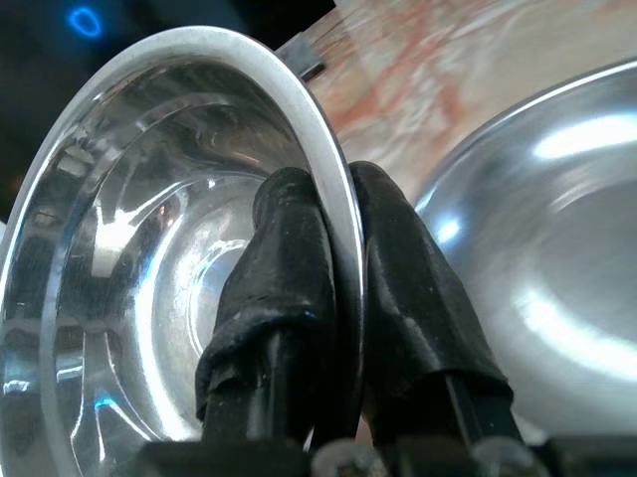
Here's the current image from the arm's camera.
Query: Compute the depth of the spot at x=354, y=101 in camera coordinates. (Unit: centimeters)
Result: 43.2 cm
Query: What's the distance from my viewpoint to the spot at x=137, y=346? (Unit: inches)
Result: 5.9 in
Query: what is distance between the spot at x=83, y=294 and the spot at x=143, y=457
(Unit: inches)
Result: 4.8 in
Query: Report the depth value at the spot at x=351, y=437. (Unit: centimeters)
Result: 6.3 cm
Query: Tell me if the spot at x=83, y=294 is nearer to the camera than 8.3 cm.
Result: no
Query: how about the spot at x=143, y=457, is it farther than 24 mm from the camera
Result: yes
